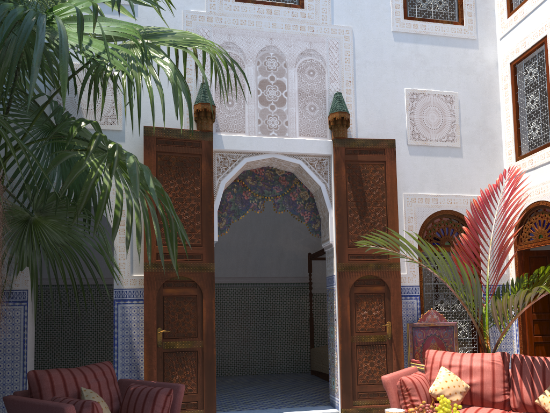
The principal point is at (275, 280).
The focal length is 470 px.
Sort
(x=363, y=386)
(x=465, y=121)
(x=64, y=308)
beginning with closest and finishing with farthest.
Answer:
(x=363, y=386)
(x=465, y=121)
(x=64, y=308)

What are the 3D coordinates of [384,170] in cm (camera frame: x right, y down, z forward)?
(99, -100, 427)

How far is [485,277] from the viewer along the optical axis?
4506 millimetres

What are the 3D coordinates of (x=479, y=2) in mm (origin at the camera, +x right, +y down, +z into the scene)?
(2049, -2784, 4717)

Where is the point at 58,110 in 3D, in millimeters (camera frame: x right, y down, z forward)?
(-1350, -1063, 2938)

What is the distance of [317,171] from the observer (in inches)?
168

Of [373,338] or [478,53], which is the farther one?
[478,53]

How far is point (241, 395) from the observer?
5089mm

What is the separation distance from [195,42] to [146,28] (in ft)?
1.26

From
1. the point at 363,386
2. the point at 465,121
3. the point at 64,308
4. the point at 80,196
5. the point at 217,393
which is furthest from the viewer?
the point at 64,308

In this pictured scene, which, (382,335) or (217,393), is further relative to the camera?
(217,393)

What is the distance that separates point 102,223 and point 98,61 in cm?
430

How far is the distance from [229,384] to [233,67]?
395 cm

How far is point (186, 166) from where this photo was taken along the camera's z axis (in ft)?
13.0

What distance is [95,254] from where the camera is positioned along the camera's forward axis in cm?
649

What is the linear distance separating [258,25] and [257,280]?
138 inches

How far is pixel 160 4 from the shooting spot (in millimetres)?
4106

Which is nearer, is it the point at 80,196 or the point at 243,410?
the point at 80,196

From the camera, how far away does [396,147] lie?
443 centimetres

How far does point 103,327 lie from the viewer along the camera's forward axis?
6446mm

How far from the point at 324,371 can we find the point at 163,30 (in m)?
4.37

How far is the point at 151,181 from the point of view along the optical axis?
2533 mm

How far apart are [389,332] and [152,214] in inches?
90.2
